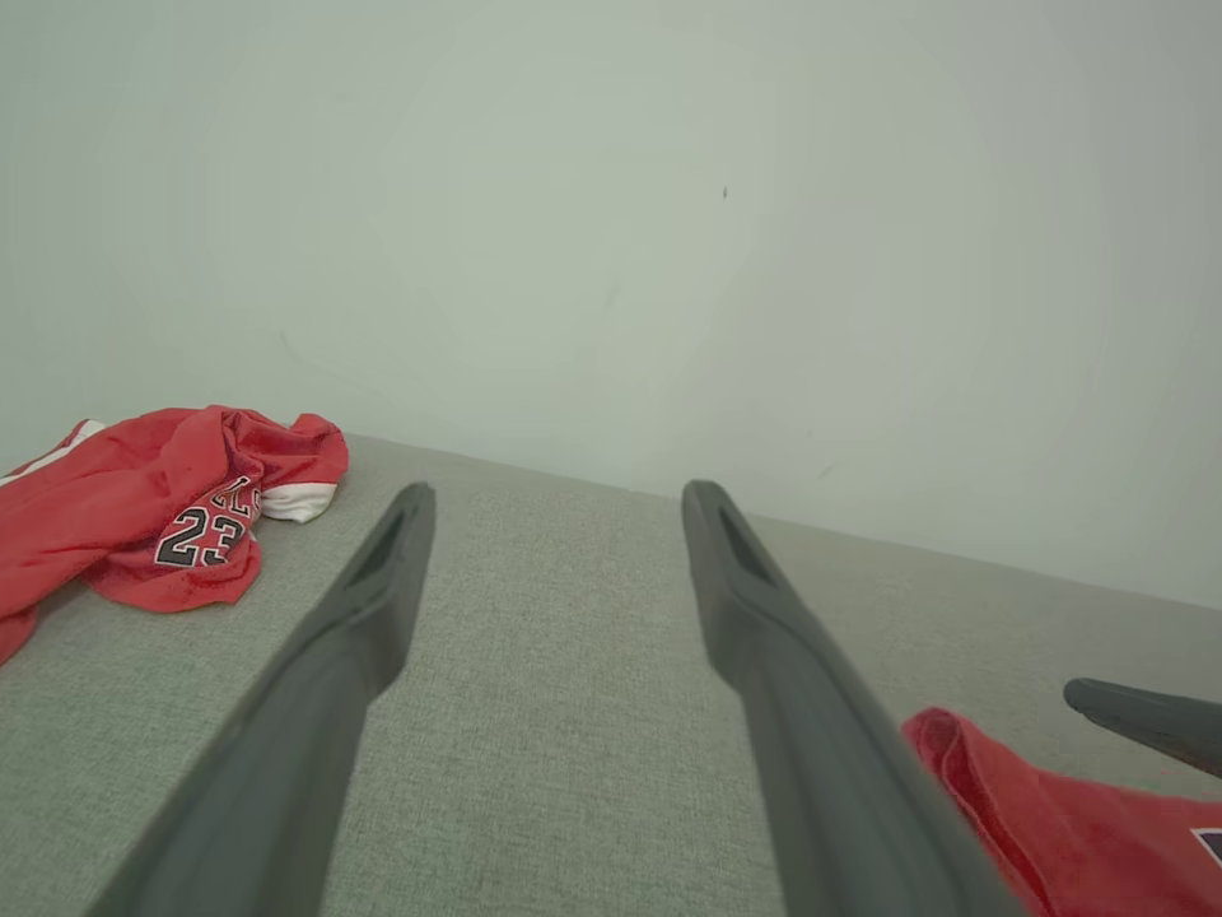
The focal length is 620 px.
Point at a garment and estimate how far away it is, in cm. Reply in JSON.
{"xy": [122, 513], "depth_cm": 30.3}
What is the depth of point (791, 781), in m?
0.07
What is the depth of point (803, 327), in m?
0.60
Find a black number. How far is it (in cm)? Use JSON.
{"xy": [178, 555], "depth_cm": 29.8}
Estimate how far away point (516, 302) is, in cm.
61.0
